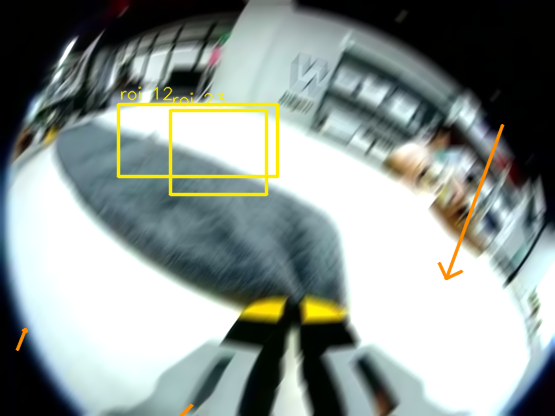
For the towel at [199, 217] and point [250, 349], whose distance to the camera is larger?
the towel at [199, 217]
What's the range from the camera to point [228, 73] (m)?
2.019 m
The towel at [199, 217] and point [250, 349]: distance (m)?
0.113 m
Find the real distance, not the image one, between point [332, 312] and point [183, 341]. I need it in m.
0.092 m
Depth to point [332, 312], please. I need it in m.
0.090 m
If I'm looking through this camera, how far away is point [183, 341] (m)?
0.079 m
